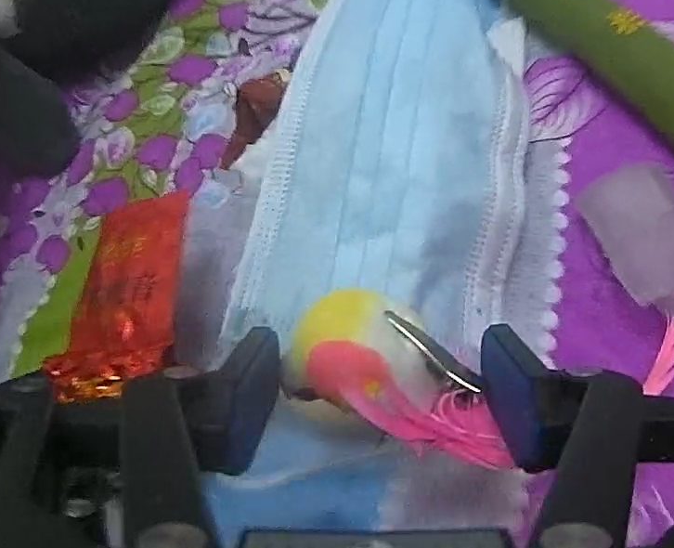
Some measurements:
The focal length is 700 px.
What distance separates point (447, 107) from the camera? In metres, please. Leave out the unit.
0.241
Give me the direct distance from point (340, 202) to point (176, 48). In metres, please. Leave out the unit.
0.165
Identify whichever of point (176, 48) and point (340, 202) lies farther from the camera.
point (176, 48)
Estimate how far from the lens point (370, 71) is. In metres, please. Leave out the unit.
0.253
distance camera point (576, 383)
In metres, please. Leave out the unit.
0.107
